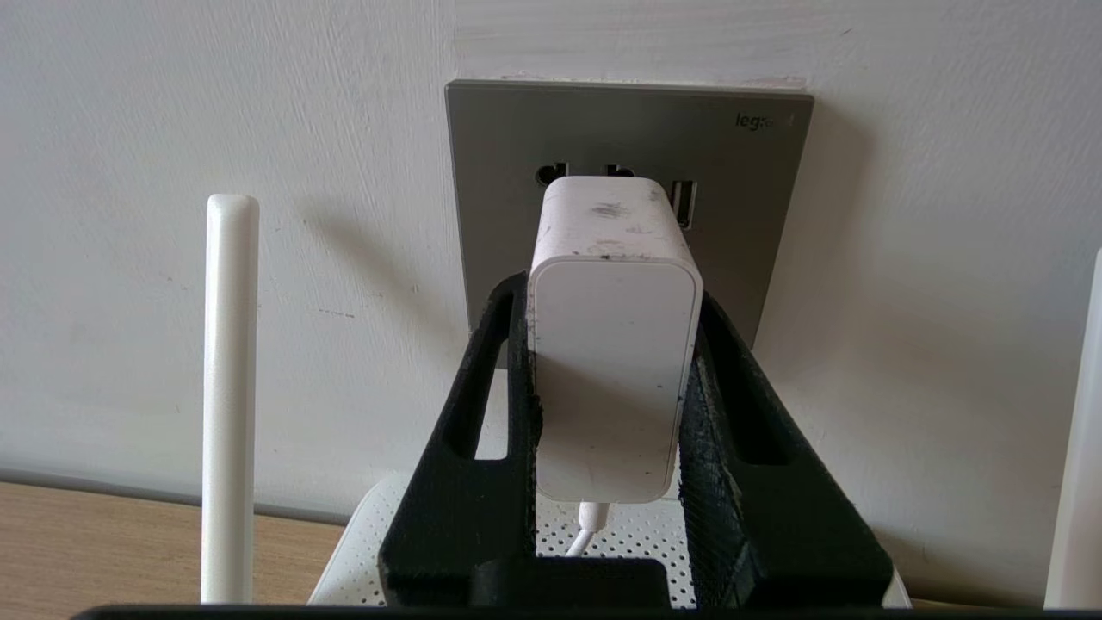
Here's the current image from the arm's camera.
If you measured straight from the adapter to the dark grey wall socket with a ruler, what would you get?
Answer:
approx. 0.054 m
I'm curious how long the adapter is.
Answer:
approx. 0.071 m
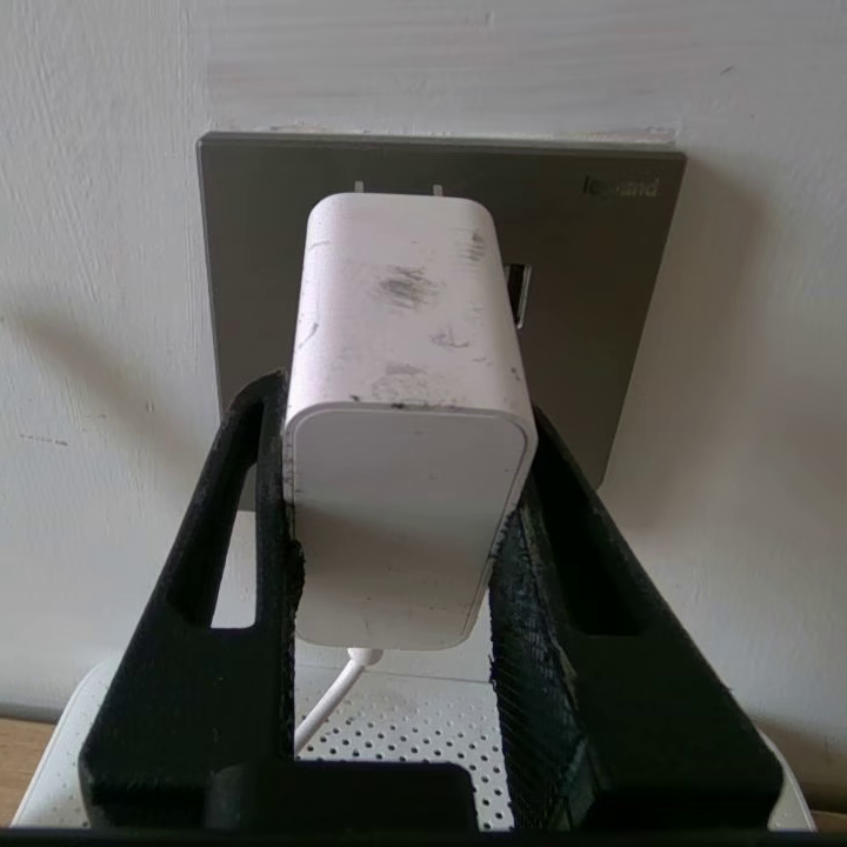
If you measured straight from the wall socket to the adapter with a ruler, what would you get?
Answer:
approx. 0.067 m
